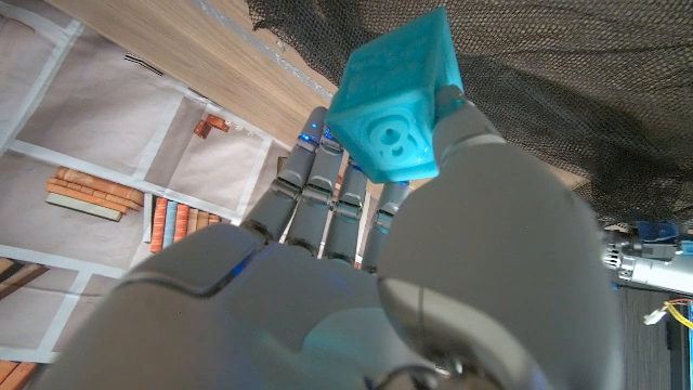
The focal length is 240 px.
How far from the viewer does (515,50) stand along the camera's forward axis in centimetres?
22.5

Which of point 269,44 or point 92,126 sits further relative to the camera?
point 92,126

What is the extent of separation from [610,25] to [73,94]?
74.7 centimetres

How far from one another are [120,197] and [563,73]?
68.3cm

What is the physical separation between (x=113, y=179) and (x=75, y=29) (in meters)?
0.258

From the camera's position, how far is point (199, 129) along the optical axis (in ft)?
1.708

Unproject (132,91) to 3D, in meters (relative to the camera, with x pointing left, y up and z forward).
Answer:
(0.429, 0.203, 0.473)

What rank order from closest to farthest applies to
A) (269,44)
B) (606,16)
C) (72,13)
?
(606,16) → (269,44) → (72,13)

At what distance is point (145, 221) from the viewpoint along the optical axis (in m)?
0.468

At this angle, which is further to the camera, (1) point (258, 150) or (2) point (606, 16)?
(1) point (258, 150)

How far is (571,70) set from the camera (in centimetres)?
22.6

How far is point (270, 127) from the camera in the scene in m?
0.553

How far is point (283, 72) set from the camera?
1.227 feet

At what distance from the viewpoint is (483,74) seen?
25.5 cm

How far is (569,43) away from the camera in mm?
208

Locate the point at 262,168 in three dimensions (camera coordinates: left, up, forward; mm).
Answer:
(211, 78, 575)

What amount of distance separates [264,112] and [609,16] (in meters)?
0.491

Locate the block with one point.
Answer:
(395, 92)
